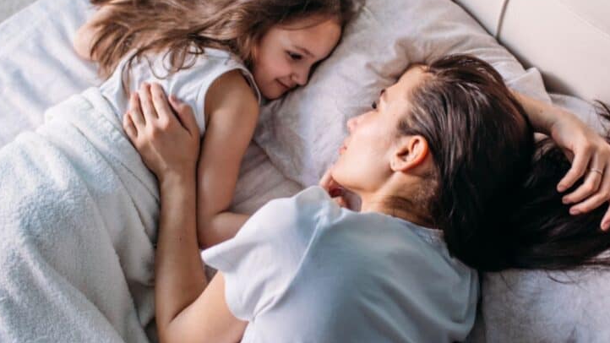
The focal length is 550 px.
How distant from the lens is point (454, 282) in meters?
0.72

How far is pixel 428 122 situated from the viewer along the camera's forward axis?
0.73 metres

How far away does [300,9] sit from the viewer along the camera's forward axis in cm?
100

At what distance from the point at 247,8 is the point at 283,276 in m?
0.56

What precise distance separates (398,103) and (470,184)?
0.53 ft

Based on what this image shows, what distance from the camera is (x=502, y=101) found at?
2.37ft

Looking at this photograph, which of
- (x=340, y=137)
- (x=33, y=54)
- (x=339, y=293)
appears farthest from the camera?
(x=33, y=54)

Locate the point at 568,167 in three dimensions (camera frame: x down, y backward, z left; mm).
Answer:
(-5, -727, -354)

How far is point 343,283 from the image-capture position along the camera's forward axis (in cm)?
63

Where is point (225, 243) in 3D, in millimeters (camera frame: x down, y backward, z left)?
(87, -678, 96)

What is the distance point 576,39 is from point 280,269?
0.56 meters

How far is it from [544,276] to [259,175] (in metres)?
0.53

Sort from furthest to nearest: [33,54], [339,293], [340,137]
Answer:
[33,54] → [340,137] → [339,293]

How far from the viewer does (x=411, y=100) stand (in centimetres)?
77

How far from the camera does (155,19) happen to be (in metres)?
1.09

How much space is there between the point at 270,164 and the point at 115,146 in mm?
283

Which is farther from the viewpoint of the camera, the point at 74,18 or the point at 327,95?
the point at 74,18

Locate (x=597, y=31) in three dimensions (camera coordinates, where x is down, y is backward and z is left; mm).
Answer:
(-199, -765, -418)

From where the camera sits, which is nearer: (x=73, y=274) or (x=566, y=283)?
(x=566, y=283)

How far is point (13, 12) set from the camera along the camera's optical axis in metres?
1.78

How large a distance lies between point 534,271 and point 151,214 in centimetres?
59

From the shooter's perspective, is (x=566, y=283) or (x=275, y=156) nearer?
(x=566, y=283)

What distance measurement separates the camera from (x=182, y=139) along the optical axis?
3.12ft
